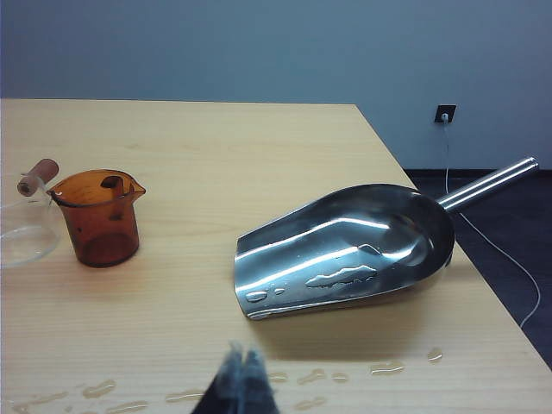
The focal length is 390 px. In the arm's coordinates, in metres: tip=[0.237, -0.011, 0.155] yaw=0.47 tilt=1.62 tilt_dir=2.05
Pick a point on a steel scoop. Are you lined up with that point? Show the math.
Steel scoop: at (345, 251)
Going straight down, the gripper lands: below the image
Offset right in the image ≈ 0.057 m
Offset up in the image ≈ 0.179 m
Image right, in the arm's axes = (cos(yaw), sin(yaw)) = (cos(0.47), sin(0.47)) = (0.892, 0.453)
Image up, in the arm's axes = (-sin(yaw), cos(yaw)) = (-0.453, 0.892)
Move = offset right · image right + offset up · image up = 0.057 · (0.892, 0.453) + 0.179 · (-0.453, 0.892) = (-0.030, 0.185) m
New position = tip + move = (0.237, -0.011) + (-0.030, 0.185) = (0.207, 0.174) m
Distance to move = √((-0.030)² + 0.185²) = 0.187 m
Lined up (within 0.02 m)? 0.187 ≥ 0.02, so no
